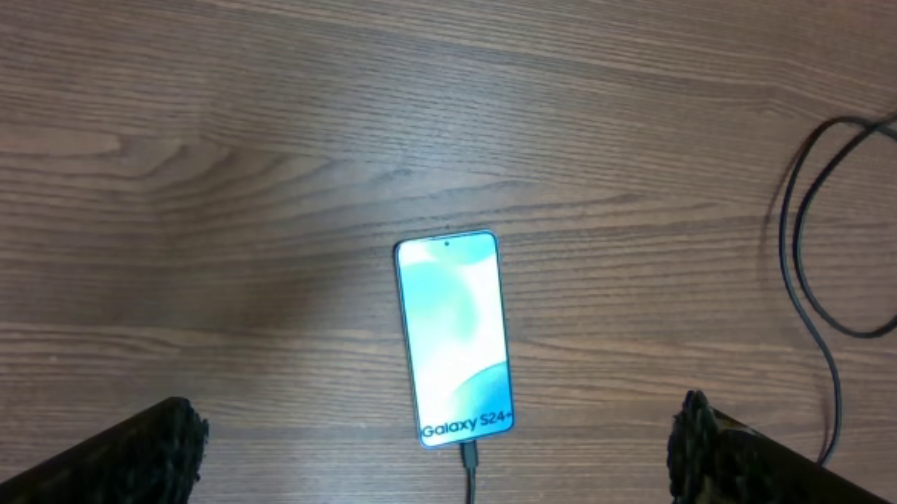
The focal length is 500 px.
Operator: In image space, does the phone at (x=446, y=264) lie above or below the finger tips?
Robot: Above
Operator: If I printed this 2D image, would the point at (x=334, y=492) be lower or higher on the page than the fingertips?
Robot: Lower
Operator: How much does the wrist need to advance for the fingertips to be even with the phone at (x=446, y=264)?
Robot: About 0.25 meters
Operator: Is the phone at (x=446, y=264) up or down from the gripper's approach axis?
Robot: Down
